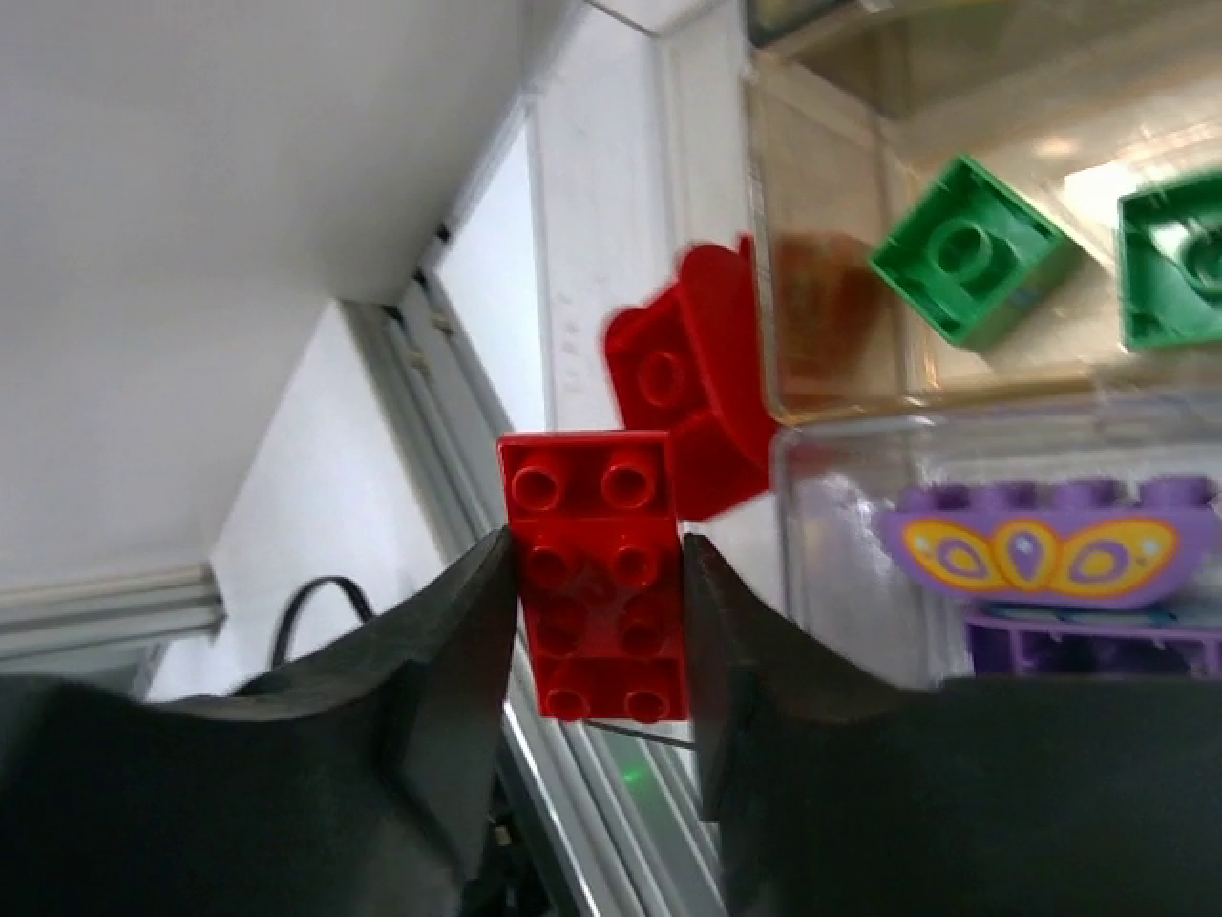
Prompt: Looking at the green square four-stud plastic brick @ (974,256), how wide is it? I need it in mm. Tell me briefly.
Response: About 35 millimeters across.

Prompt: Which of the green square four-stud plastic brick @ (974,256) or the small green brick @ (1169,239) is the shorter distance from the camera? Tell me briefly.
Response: The small green brick, I think.

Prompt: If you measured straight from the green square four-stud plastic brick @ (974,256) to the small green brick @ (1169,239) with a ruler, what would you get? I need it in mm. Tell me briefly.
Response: ~36 millimeters

